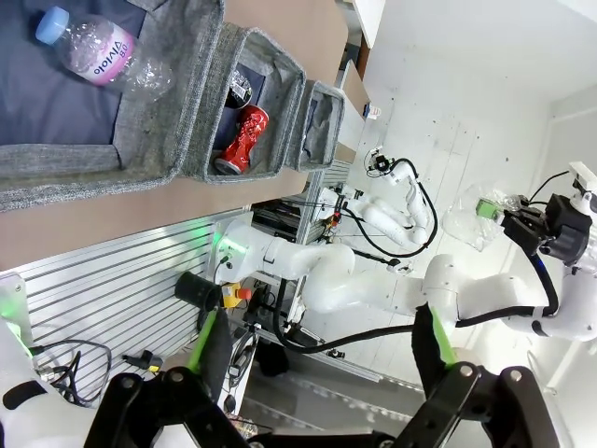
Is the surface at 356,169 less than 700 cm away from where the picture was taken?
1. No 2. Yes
2

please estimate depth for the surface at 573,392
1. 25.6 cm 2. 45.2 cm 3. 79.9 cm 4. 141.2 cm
4

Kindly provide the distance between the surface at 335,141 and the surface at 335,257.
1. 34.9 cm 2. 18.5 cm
1

